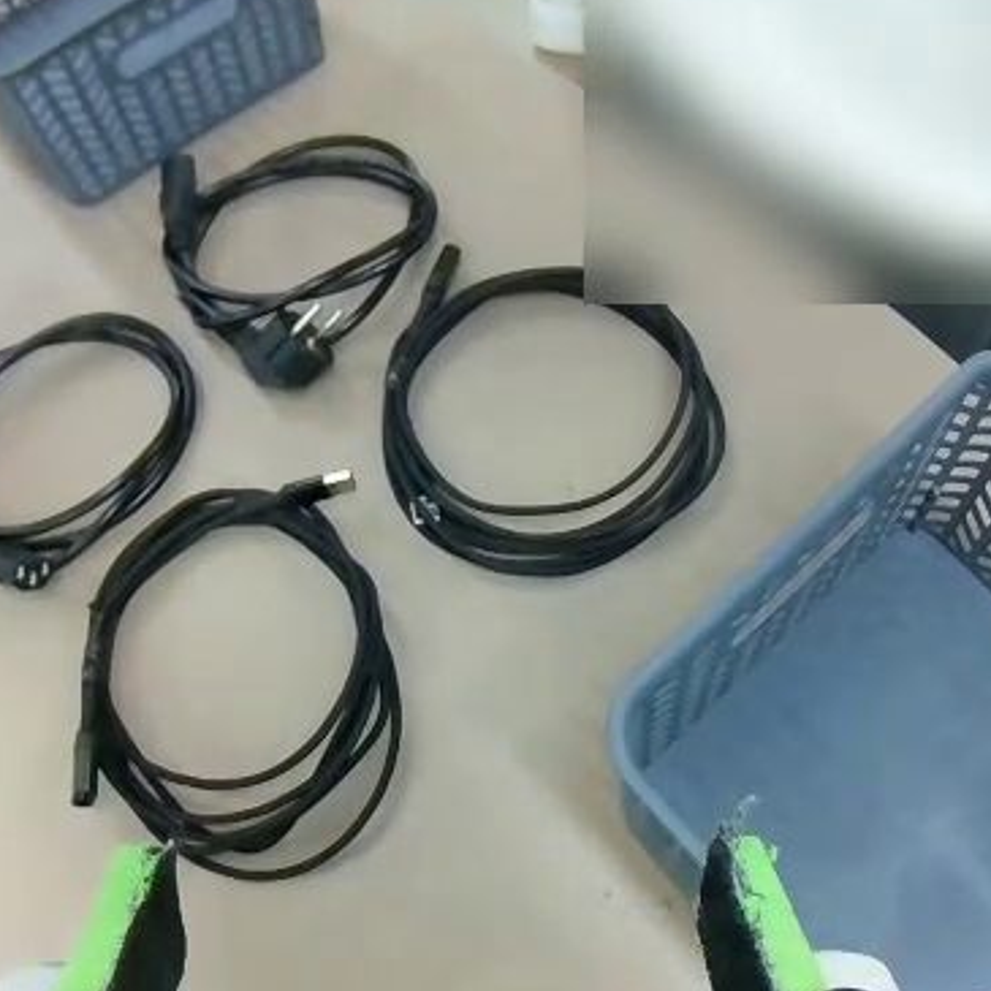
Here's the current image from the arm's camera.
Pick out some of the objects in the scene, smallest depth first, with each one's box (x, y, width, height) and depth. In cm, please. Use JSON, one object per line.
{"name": "coiled black cable", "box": [73, 472, 329, 410], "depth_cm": 41.3}
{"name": "coiled black cable", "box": [383, 247, 342, 331], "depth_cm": 44.8}
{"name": "coiled black cable", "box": [160, 136, 280, 252], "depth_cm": 47.3}

